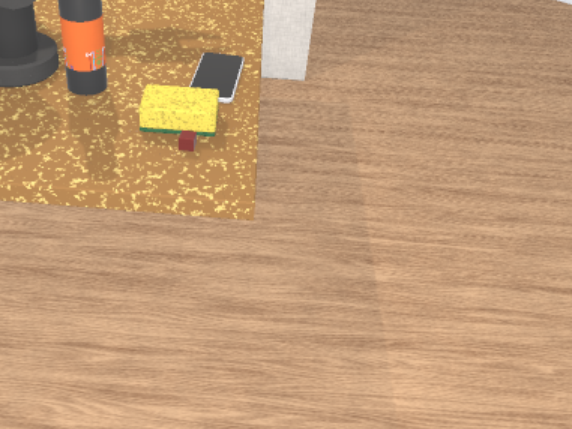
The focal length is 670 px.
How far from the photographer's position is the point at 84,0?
2.928ft

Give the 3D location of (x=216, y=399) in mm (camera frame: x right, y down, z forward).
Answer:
(-139, 371, 1340)

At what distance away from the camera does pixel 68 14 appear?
90.0 cm

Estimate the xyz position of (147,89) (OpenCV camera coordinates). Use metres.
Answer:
(-0.195, -0.177, 0.936)

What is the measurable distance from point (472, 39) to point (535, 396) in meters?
1.738

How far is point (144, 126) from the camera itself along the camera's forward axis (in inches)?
36.00

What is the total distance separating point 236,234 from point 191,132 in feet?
2.789

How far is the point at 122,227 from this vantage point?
1701 mm

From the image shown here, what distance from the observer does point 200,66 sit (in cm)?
106.4

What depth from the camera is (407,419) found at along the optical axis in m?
1.363

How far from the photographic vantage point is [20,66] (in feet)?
3.147

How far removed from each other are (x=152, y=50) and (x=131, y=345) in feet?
2.111

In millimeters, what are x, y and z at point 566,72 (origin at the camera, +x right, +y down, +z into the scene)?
(1037, -528, 2637)

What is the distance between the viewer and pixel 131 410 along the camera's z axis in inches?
50.99

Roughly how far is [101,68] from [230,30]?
30.5cm

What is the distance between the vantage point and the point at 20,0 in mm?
914
